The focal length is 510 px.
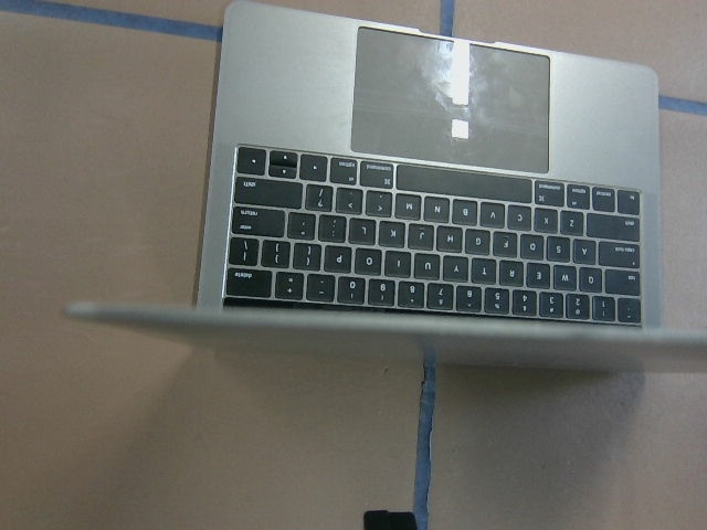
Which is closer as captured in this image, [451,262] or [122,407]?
[122,407]

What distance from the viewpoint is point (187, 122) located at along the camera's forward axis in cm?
32.1

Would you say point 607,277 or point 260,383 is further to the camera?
point 607,277

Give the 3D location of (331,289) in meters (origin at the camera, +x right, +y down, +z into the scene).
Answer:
(-0.014, 0.013, 0.316)

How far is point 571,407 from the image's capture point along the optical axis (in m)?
0.342

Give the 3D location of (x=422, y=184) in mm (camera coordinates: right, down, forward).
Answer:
(44, -54, 334)

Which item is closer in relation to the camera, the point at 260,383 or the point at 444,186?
the point at 260,383

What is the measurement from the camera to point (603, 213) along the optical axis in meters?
0.353

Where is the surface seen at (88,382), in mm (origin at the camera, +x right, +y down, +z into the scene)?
(-152, 66, 295)

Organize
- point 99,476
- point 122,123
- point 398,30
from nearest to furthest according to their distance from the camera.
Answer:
point 99,476 → point 122,123 → point 398,30

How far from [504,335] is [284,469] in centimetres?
18.6

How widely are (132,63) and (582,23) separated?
31.6cm

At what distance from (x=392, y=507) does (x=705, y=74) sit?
39.0 centimetres

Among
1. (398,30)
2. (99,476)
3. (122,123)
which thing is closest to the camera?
(99,476)

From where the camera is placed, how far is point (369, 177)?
1.077ft

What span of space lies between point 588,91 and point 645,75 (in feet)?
0.160

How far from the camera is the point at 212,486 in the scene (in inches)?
11.82

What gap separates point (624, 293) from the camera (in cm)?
34.9

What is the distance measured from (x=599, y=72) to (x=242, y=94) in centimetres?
25.0

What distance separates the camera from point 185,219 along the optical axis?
314 mm

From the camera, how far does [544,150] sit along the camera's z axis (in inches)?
13.82

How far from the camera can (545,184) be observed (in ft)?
1.142

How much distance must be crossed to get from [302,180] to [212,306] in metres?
0.095
